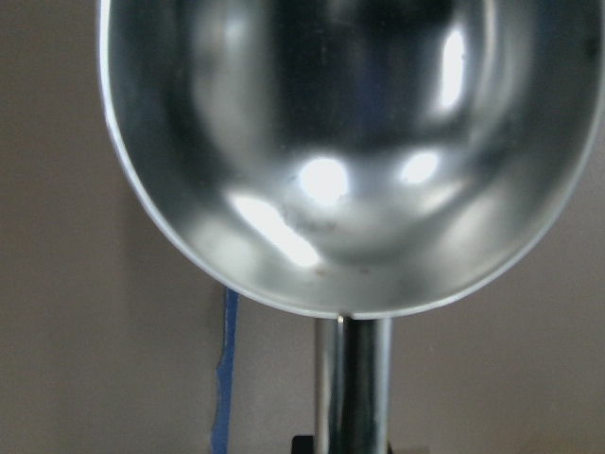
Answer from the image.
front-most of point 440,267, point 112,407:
Point 440,267.
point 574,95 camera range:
4 inches.
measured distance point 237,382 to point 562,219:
8 inches.
